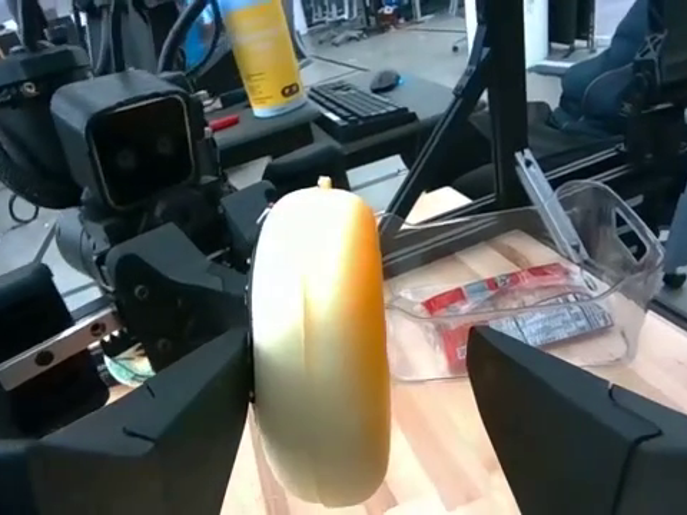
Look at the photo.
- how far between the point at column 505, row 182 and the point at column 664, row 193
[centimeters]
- Close to 26.8 centimeters.
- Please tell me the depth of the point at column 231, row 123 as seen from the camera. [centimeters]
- Looks like 89.5 centimeters.
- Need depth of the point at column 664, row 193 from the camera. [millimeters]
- Somewhere near 688 millimeters.
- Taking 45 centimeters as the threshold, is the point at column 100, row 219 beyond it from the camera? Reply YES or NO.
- NO
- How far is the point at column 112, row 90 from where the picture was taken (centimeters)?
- I'd estimate 18.4 centimeters.
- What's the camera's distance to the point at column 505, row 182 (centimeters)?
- It's roughly 60.8 centimeters from the lens.
